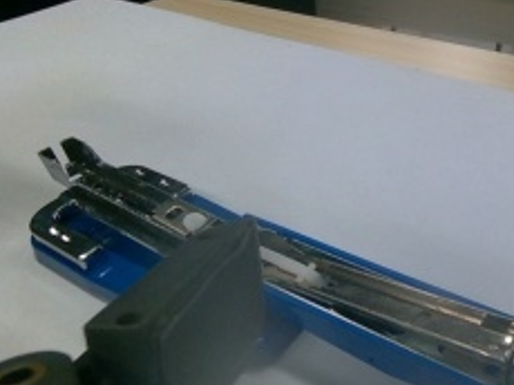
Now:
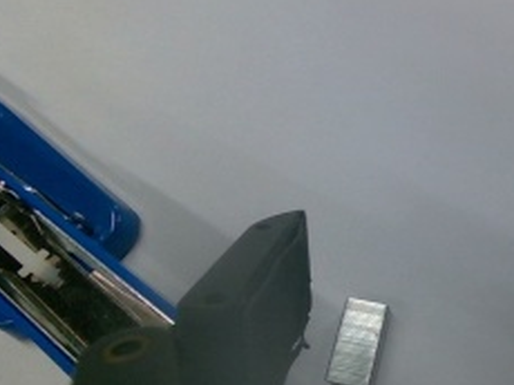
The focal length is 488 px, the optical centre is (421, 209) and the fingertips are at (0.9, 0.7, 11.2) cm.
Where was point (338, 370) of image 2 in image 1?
out of view
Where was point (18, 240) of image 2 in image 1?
[290, 259]
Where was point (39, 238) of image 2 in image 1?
[305, 257]
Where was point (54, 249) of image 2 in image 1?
[321, 263]
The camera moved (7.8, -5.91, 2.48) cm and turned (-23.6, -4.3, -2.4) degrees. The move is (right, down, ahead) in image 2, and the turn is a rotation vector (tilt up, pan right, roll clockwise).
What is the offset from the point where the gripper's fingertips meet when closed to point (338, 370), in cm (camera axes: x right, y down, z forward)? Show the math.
Same point in image 1: out of view, so can't triangulate
Estimated depth ≈ 14.0 cm
Right of the camera = (x − centre x) × depth / focal length = (338 − 421) × 14.0 / 488 = -2.4 cm
Down from the camera = (y − centre y) × depth / focal length = (370 − 209) × 14.0 / 488 = 4.6 cm
Offset = (right, down, depth) − fingertips = (-2.4, 4.6, 14.0) − (0.9, 0.7, 11.2) = (-3.3, 3.9, 2.8) cm
If I closed now, would that point be between the fingertips? no
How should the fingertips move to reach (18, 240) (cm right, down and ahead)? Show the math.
Same point in image 1: (290, 259)
Lens distortion: small
Without the rotation = (290, 259) rotated by (23.6, 4.3, 2.4) degrees = (326, 49)
Parallax in x = 326 − 18 = 308 px
Pixels from centre = 326 − 421 = -95 px
Depth = (focal length × move right − pixels from centre × move ahead) / parallax = (488 × 7.8 − (-95) × 2.48) / 308 = (3806.4 − (-235.6)) / 308 = 4042 / 308 = 13.1 cm
Right of the camera = (x − centre x) × depth / focal length = (18 − 421) × 13.1 / 488 = -10.8 cm
Down from the camera = (y − centre y) × depth / focal length = (240 − 209) × 13.1 / 488 = 0.8 cm
Offset = (right, down, depth) − fingertips = (-10.8, 0.8, 13.1) − (0.9, 0.7, 11.2) = (-11.7, 0.1, 1.9) cm
If I closed now, would that point be between the fingertips? no
